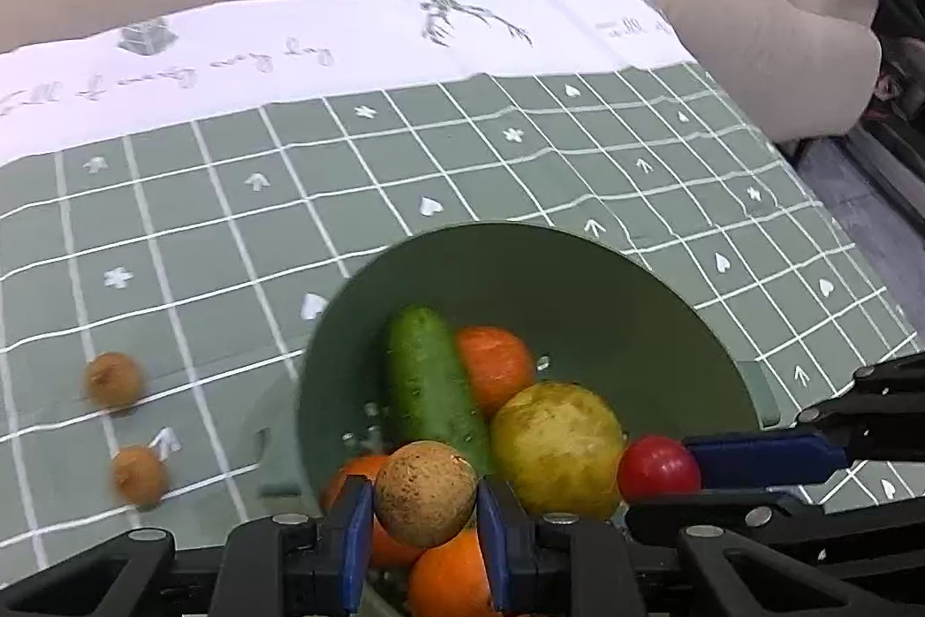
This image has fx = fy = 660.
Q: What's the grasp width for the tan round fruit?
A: About 2.6 centimeters
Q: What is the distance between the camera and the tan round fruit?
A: About 15.3 centimeters
